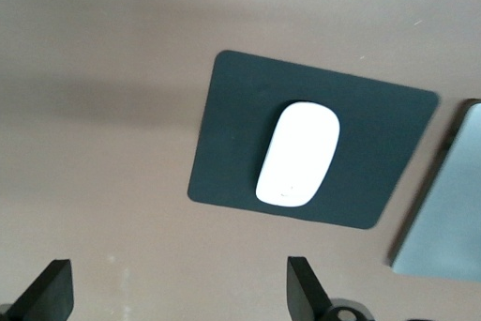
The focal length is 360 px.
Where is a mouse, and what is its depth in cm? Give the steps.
Pixel: (296, 154)
Endpoints: (269, 145), (330, 166)
Apparent size = √((330 − 269)² + (166 − 145)²) = 65 px
Actual size ≈ 6.1 cm
Depth = focal length × actual size / apparent size = 360 × 6.1 / 65 = 33.8 cm
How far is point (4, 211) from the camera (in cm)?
38.8
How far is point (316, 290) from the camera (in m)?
0.12
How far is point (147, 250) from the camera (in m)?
0.41
